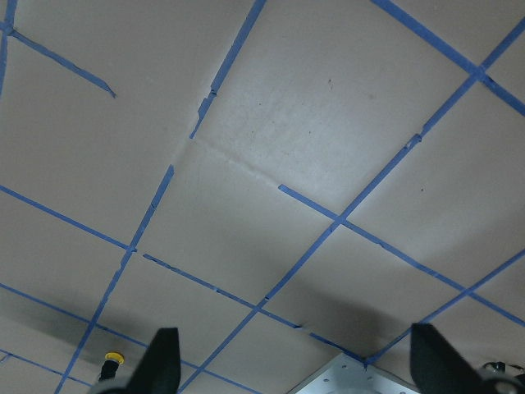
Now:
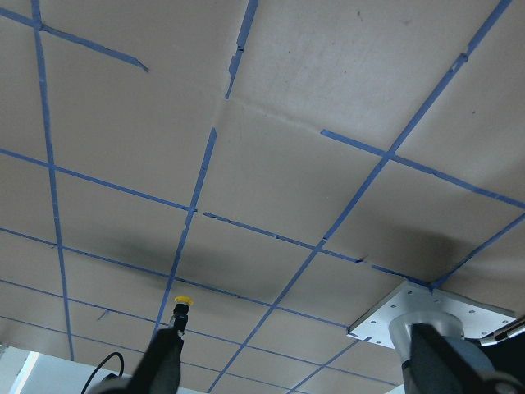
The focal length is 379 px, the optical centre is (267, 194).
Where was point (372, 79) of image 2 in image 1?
[333, 143]
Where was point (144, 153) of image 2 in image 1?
[92, 181]
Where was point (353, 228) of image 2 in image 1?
[296, 290]
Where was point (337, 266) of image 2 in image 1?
[275, 330]
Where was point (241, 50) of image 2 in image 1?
[214, 94]
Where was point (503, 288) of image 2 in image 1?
hidden
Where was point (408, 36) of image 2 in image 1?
[371, 110]
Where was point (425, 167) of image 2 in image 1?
[373, 236]
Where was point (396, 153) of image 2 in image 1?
[347, 218]
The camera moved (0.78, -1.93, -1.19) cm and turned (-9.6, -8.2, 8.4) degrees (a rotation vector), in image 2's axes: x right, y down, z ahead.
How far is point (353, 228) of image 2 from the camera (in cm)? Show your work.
In image 1: (296, 290)
Lens distortion: small
With the camera's turn undone = (296, 290) rotated by (9.6, 8.2, -8.4) degrees = (359, 217)
Parallax in y = 217 - 228 = -11 px
Pixels from centre = 217 - 194 = 23 px
Depth = (focal length * move down - pixels from centre * move ahead) / parallax = (379 * (-1.93) - 23 * (-1.19)) / (-11) = (-731.47 - (-27.37)) / (-11) = -704.1 / (-11) = 64.0 cm
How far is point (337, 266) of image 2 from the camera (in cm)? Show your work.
In image 1: (275, 330)
Lens distortion: small
With the camera's turn undone = (275, 330) rotated by (9.6, 8.2, -8.4) degrees = (343, 257)
Parallax in y = 257 - 266 = -9 px, too small to triangulate
Estimated depth ≈ 73.3 cm
